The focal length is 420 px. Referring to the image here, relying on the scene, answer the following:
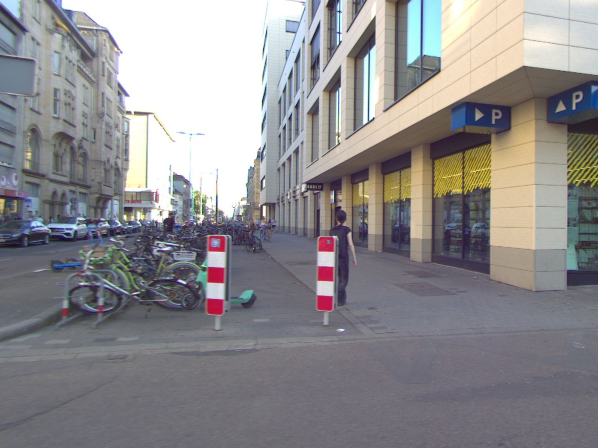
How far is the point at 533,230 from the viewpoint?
8.06m

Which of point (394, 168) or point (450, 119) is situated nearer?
point (450, 119)

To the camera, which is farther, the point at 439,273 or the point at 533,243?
the point at 439,273

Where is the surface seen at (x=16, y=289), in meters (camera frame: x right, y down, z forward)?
(-4.76, 1.07, 7.83)

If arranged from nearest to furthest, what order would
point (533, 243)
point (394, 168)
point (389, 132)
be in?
point (533, 243), point (389, 132), point (394, 168)

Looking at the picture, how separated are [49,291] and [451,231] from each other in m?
25.3

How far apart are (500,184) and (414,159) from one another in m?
4.80

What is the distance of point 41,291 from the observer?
24.8 feet

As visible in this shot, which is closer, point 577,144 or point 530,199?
point 530,199

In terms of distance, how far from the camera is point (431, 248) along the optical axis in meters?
13.1

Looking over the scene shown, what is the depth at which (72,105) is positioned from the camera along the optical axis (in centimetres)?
4618

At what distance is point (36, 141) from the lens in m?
41.6

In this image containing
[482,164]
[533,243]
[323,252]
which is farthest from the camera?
[482,164]

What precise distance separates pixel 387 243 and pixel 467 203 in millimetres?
32915

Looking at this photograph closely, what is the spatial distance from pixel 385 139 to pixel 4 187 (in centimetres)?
3246

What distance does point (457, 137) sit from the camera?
1143 cm

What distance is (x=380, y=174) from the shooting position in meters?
17.9

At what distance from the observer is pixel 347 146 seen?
16860mm

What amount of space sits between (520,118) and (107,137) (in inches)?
2357

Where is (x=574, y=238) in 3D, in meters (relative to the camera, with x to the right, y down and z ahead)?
(15.80, 0.82, 22.57)

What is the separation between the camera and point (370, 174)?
18197 millimetres

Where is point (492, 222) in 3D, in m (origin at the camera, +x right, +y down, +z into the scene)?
(4.51, -0.02, 9.35)

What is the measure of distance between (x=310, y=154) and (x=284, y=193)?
66.8ft
